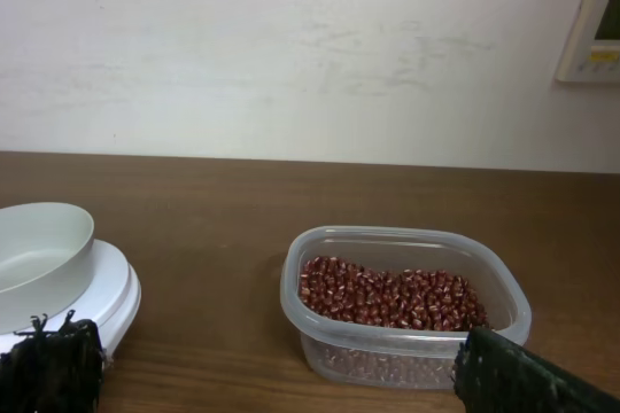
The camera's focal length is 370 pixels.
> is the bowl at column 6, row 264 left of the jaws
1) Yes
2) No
1
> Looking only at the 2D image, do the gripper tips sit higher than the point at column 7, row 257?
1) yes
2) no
2
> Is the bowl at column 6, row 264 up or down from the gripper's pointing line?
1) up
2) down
2
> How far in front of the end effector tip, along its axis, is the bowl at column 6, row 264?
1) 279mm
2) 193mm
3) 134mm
2
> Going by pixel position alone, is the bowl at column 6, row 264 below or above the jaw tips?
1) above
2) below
1
